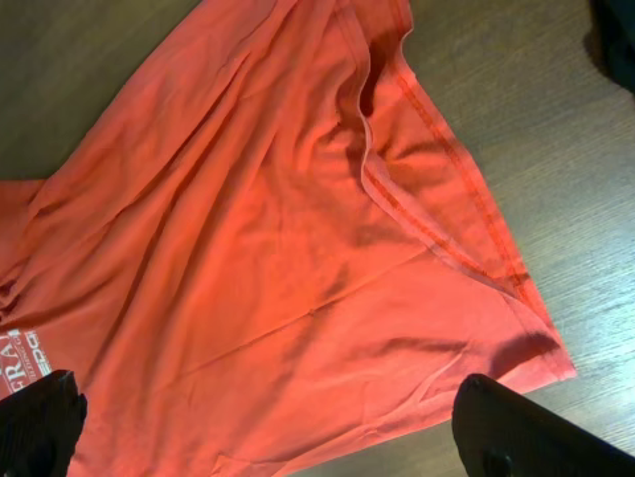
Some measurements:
(1) how far left-right is the cloth located at 254,264 relative to the hand
Solution: 1.4 cm to the left.
(2) In the direction the gripper is pointing, how far off is the cloth located at 254,264?
Solution: 29.5 cm.
